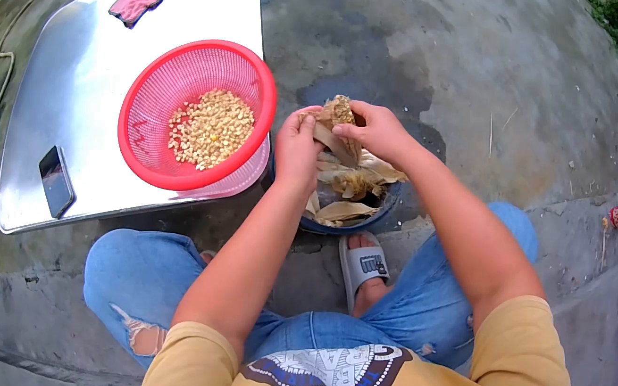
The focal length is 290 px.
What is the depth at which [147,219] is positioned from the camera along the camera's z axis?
964mm

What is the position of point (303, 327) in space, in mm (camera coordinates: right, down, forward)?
(-8, 197, 394)

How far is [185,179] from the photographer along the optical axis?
0.37 m

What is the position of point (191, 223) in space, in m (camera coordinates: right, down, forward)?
(-0.421, 0.105, 0.976)

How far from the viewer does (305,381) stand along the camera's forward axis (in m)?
0.23

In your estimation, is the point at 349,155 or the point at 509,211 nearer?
the point at 509,211

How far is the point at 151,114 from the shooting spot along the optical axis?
44.8 centimetres

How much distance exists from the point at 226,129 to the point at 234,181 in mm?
89

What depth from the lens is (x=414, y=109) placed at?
1091 millimetres

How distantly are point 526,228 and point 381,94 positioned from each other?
864mm

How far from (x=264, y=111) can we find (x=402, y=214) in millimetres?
741

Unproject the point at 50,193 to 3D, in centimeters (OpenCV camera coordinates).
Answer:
(-53.9, -1.3, 42.5)

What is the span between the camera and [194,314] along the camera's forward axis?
0.987 feet

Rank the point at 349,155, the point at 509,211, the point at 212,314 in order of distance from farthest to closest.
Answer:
the point at 349,155
the point at 509,211
the point at 212,314

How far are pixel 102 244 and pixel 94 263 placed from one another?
0.03 meters

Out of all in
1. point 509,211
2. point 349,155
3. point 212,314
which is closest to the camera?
point 212,314

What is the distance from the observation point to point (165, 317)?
0.32m

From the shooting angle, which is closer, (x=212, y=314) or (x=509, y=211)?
(x=212, y=314)

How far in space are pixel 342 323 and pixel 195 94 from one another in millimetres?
469

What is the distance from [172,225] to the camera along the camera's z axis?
0.94 m

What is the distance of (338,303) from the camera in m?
0.72

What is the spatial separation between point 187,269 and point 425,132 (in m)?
1.01
